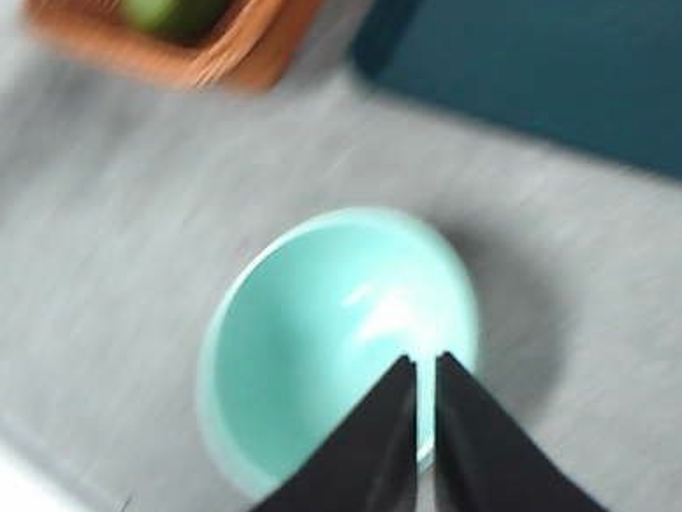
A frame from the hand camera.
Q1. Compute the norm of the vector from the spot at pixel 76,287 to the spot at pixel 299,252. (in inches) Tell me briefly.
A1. Best guess: 7.0 in.

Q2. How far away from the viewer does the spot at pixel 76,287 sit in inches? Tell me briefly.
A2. The camera is 18.9 in from the spot at pixel 76,287.

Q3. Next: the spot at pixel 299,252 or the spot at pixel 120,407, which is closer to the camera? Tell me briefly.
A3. Going with the spot at pixel 299,252.

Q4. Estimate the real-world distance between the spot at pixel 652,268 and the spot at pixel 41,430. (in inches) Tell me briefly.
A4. About 12.9 in.

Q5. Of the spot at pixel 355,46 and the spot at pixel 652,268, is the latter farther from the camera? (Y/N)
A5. N

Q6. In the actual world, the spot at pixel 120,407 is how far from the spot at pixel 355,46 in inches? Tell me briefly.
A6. About 9.1 in.

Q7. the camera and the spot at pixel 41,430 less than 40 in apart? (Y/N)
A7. Y

